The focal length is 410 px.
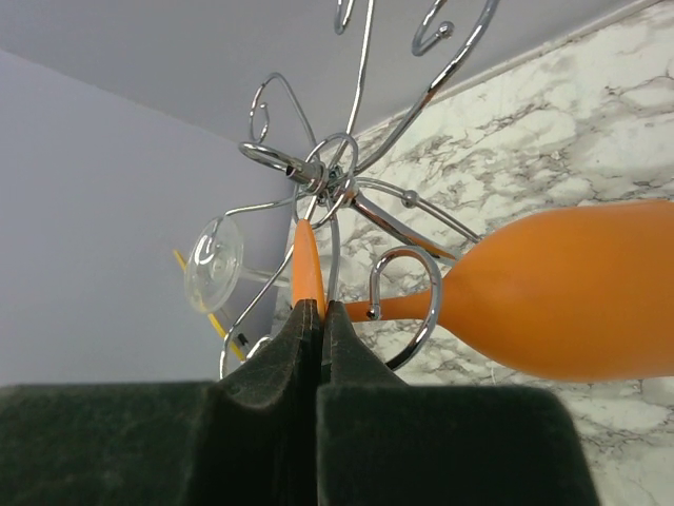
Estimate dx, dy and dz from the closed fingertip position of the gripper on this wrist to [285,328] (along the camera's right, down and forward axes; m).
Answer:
(-0.009, 0.000, -0.036)

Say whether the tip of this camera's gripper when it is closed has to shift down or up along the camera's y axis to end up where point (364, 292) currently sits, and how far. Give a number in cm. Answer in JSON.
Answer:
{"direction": "down", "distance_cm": 4.0}

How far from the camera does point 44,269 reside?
698 millimetres

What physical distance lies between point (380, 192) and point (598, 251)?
0.57 m

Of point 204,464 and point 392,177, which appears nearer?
point 204,464

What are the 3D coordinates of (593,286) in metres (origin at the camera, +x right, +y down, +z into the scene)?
(0.090, 0.011, 0.145)

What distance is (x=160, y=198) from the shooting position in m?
0.83

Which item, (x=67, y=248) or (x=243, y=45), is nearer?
(x=243, y=45)

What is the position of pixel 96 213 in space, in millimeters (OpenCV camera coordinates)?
(-449, -78, 754)

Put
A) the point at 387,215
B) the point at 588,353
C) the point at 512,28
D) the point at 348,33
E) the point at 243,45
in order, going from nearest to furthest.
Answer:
the point at 588,353 < the point at 387,215 < the point at 512,28 < the point at 348,33 < the point at 243,45

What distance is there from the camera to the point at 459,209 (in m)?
0.56

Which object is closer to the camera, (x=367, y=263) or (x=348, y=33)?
(x=348, y=33)

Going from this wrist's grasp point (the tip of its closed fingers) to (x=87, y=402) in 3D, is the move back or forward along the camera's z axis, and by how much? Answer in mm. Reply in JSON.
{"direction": "back", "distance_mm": 116}

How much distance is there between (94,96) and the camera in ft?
2.52

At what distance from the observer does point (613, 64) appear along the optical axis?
1.459 feet

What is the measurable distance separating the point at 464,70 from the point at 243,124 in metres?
0.46

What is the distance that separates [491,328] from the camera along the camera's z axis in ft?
0.53

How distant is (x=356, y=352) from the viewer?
0.308ft

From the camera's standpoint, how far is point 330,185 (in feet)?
0.73

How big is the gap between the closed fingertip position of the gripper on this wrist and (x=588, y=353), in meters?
0.10

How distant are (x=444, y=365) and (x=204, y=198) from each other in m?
0.61

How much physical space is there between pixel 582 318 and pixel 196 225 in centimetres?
82.2

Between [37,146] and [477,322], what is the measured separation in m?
0.82

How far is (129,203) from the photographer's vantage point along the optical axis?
0.79 meters

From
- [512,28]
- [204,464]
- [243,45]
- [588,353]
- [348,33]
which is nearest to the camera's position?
[204,464]

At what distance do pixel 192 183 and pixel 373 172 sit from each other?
393mm

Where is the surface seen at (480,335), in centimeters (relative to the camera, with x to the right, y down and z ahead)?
(5.6, 3.2, 16.5)
